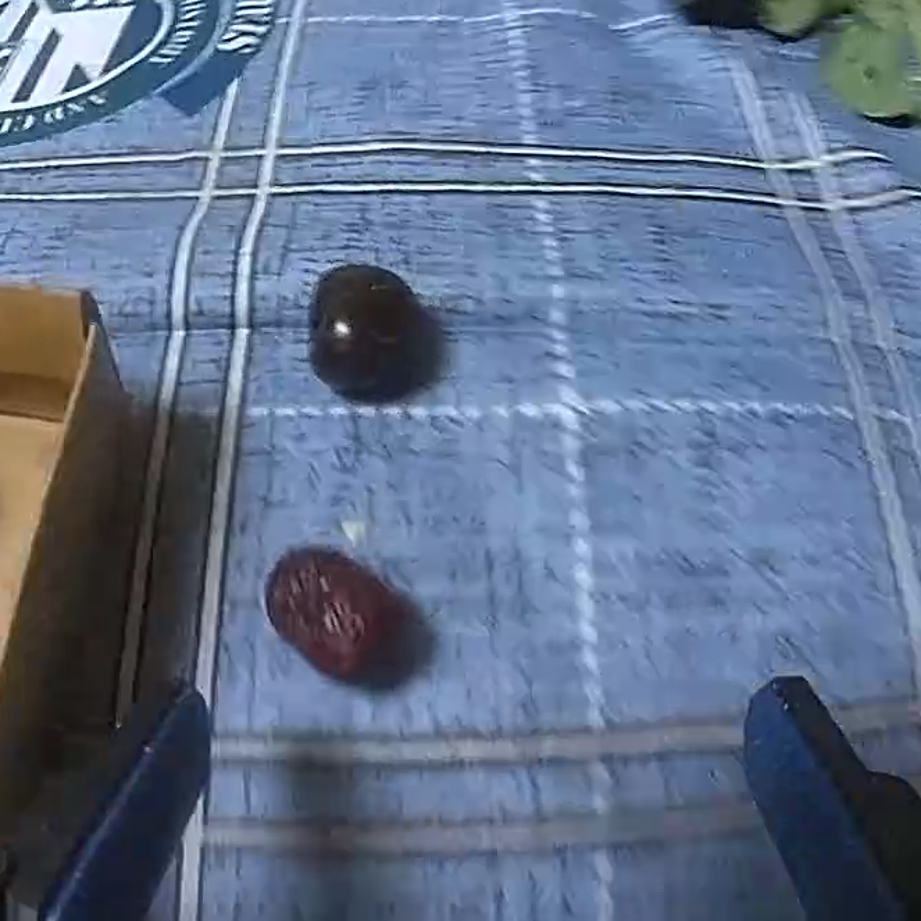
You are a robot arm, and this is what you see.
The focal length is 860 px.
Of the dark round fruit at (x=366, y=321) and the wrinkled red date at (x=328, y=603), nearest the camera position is the wrinkled red date.
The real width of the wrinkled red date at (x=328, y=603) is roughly 25 mm.
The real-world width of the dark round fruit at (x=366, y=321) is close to 25 mm.
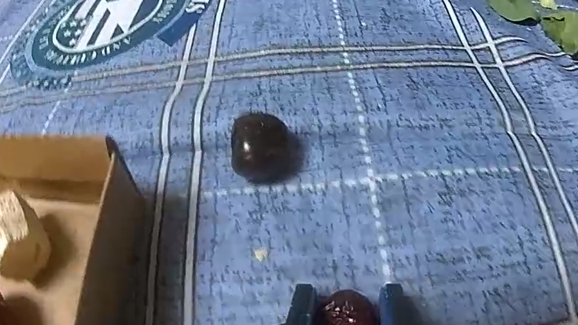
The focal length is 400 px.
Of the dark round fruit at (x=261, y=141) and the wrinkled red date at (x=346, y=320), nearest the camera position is the wrinkled red date.
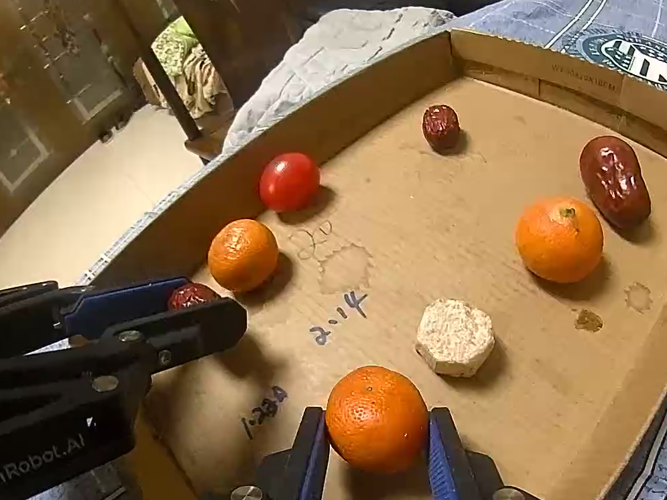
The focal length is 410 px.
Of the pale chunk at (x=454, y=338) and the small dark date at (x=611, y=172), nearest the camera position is the pale chunk.
